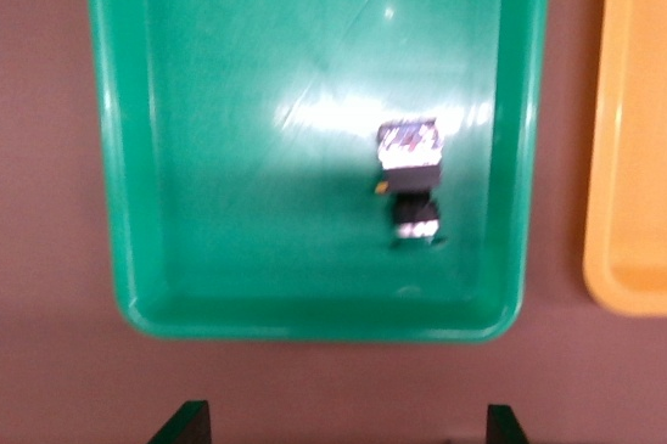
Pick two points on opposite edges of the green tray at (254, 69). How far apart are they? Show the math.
Physical size: about 25.0 cm
Opposite edges: (104, 146), (533, 146)
Apparent size = 533 - 104 = 429 px
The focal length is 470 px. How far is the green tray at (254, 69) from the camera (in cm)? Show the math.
Depth = focal length * physical size / apparent size = 470 * 25.0 / 429 = 27.4 cm
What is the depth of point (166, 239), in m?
0.305
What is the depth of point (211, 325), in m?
0.295
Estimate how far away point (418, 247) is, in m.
0.309
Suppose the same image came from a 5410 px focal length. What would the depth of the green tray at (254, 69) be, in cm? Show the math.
Depth = focal length * physical size / apparent size = 5410 * 25.0 / 429 = 315.3 cm
